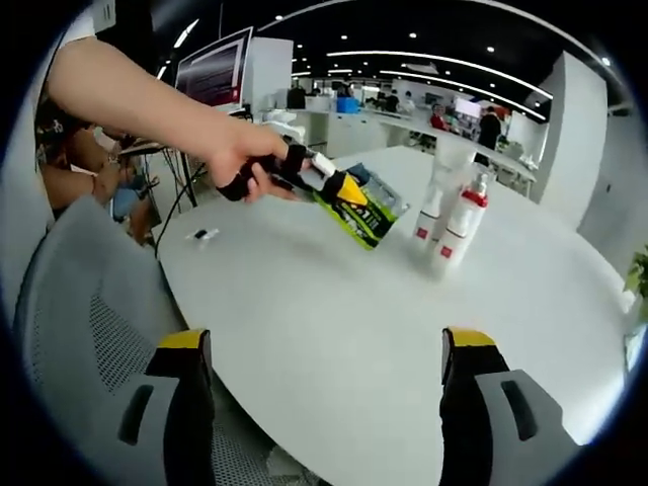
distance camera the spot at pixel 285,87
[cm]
375.7
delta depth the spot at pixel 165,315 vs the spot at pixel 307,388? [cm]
4.3
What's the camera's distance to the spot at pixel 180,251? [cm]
29.9
